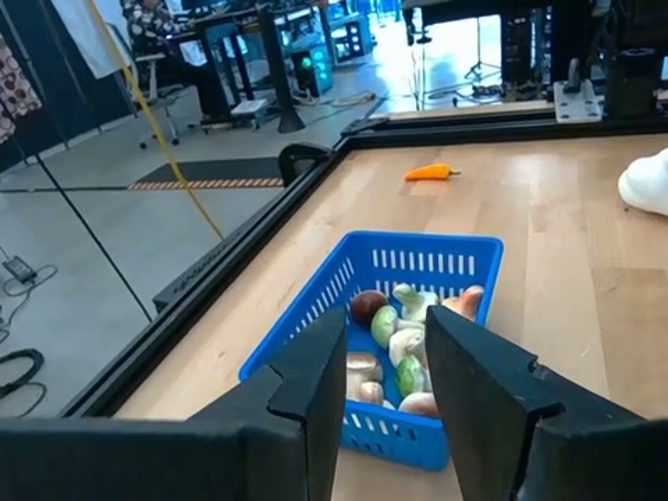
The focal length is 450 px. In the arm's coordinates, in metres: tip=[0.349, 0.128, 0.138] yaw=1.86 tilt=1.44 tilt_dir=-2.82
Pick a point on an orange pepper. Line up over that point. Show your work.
Orange pepper: at (434, 171)
Where the gripper would land: below the image
Offset right in the image ≈ 0.070 m
Offset up in the image ≈ 0.424 m
Image right, in the arm's axes = (cos(yaw), sin(yaw)) = (cos(1.86), sin(1.86)) = (-0.285, 0.958)
Image up, in the arm's axes = (-sin(yaw), cos(yaw)) = (-0.958, -0.285)
Move = offset right × image right + offset up × image up = 0.070 × (-0.285, 0.958) + 0.424 × (-0.958, -0.285) = (-0.426, -0.054) m
Target = tip + move = (0.349, 0.128) + (-0.426, -0.054) = (-0.077, 0.074) m
Length of the move = √((-0.426)² + (-0.054)²) = 0.429 m
Already lined up (within 0.02 m)? 0.429 ≥ 0.02, so no
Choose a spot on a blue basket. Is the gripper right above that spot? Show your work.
Blue basket: at (444, 263)
Where the gripper would land: below the image
Offset right in the image ≈ 0.039 m
Offset up in the image ≈ 0.188 m
Image right, in the arm's axes = (cos(yaw), sin(yaw)) = (cos(1.86), sin(1.86)) = (-0.285, 0.958)
Image up, in the arm's axes = (-sin(yaw), cos(yaw)) = (-0.958, -0.285)
Move = offset right × image right + offset up × image up = 0.039 × (-0.285, 0.958) + 0.188 × (-0.958, -0.285) = (-0.191, -0.016) m
Target = tip + move = (0.349, 0.128) + (-0.191, -0.016) = (0.158, 0.112) m
Length of the move = √((-0.191)² + (-0.016)²) = 0.192 m
Lined up (within 0.02 m)? 0.192 ≥ 0.02, so no
